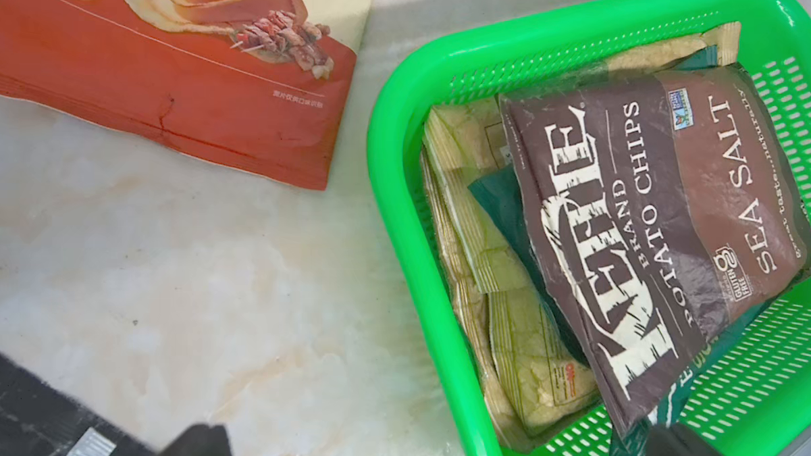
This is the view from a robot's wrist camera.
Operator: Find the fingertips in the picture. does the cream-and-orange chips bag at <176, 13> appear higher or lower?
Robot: higher
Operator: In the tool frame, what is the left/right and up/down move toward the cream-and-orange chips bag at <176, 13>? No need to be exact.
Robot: 6 in left, then 2 in up
